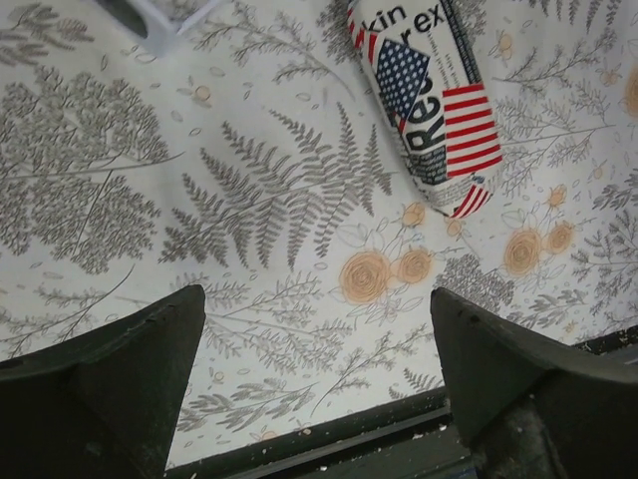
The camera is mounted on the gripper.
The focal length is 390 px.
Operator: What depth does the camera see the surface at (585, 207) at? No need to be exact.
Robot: 13 inches
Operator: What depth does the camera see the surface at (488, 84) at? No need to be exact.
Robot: 11 inches
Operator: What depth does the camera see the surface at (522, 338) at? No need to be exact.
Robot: 4 inches
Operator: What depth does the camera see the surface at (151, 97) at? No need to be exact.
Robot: 8 inches
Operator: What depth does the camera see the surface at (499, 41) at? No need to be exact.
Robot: 11 inches
